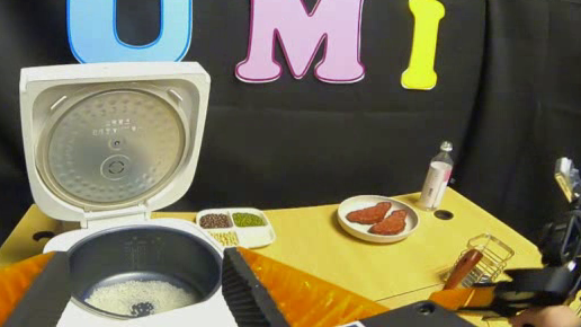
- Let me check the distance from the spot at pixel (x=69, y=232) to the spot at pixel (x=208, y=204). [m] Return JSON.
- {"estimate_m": 0.485}
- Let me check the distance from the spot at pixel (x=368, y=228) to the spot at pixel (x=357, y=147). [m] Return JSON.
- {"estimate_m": 0.285}
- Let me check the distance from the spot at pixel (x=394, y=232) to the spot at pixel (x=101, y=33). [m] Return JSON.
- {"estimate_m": 0.813}
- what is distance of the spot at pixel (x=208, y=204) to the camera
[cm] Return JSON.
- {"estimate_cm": 89.8}
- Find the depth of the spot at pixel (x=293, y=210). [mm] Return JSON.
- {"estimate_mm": 884}
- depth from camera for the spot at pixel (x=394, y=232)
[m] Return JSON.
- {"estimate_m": 0.792}
